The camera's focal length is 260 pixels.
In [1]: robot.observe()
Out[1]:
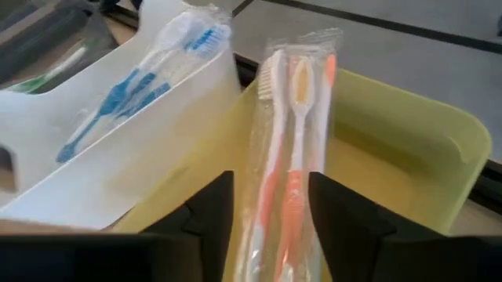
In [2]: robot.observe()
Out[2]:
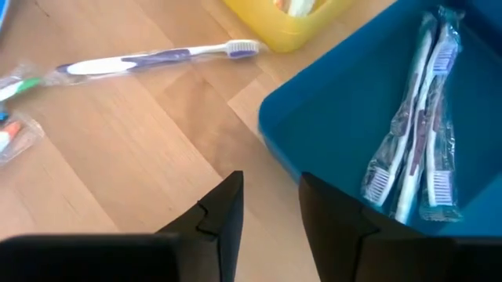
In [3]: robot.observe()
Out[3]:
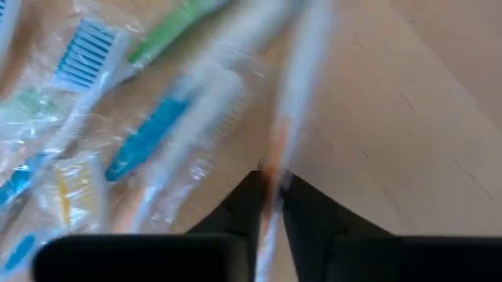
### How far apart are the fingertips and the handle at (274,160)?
1.7 cm

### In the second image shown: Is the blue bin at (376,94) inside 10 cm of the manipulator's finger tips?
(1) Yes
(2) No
(2) No

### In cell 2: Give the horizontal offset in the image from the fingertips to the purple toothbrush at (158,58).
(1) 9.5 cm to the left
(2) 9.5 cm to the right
(1) 9.5 cm to the left

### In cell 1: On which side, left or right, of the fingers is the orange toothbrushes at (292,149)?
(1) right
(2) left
(1) right

